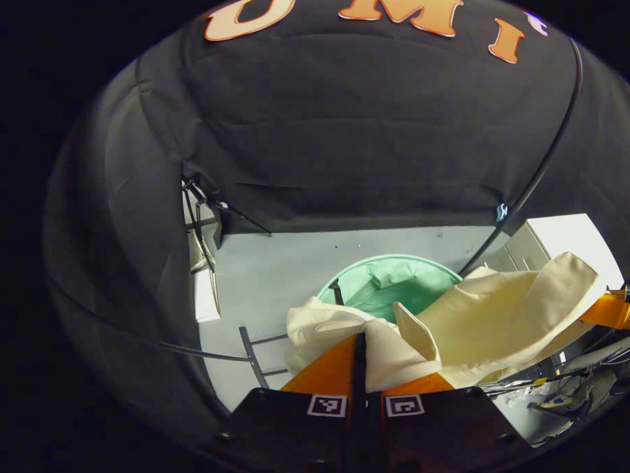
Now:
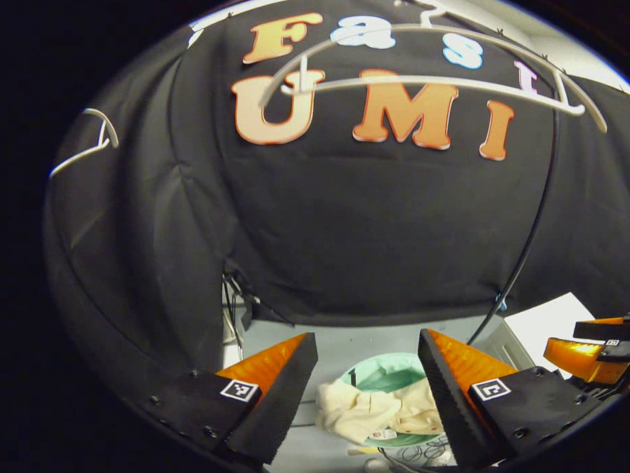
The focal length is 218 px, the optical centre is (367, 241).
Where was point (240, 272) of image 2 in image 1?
[203, 176]
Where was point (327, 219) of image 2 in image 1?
[303, 99]
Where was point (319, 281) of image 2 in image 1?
[295, 179]
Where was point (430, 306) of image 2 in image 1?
[425, 208]
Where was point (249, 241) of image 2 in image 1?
[212, 139]
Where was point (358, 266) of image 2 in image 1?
[342, 157]
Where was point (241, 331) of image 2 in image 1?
[213, 250]
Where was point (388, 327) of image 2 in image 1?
[378, 231]
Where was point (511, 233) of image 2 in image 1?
[524, 133]
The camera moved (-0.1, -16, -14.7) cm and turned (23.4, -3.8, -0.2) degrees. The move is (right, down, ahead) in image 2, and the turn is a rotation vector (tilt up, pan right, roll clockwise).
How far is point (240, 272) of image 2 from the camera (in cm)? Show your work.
In image 1: (203, 176)
Lens distortion: too large to triangulate
Depth by eye ≈ 90.7 cm
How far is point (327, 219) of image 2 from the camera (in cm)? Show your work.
In image 1: (303, 99)
Lens distortion: too large to triangulate
Depth by eye ≈ 85.4 cm
